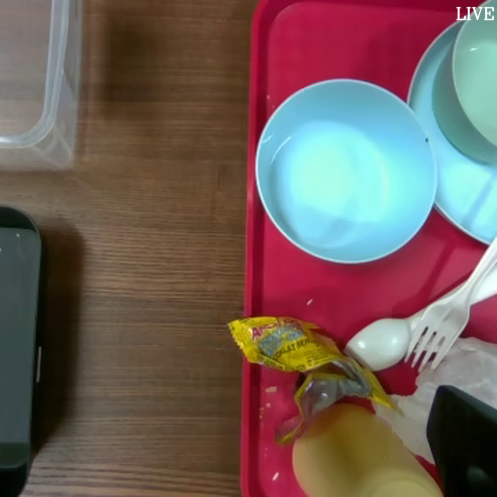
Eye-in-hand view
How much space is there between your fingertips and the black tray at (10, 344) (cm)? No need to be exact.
26
